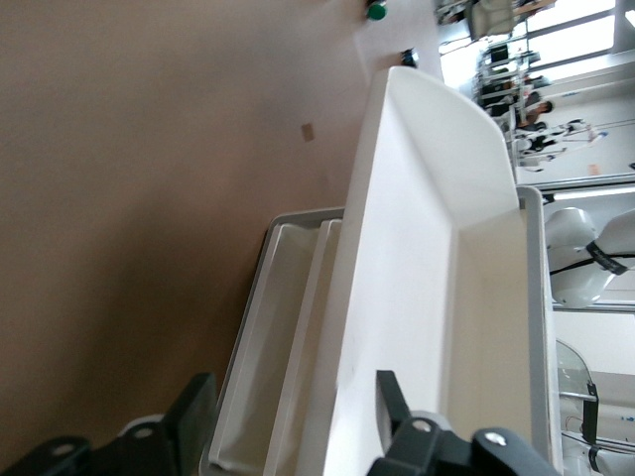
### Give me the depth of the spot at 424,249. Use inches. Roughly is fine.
Approx. 12 inches

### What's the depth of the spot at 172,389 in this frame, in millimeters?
Approx. 337 millimeters

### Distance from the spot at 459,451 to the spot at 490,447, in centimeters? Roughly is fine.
Approx. 1 centimeter

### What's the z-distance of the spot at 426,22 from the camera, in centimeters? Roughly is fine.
Approx. 126 centimeters

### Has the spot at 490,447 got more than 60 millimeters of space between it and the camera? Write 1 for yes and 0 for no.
1

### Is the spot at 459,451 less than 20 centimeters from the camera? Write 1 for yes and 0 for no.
1

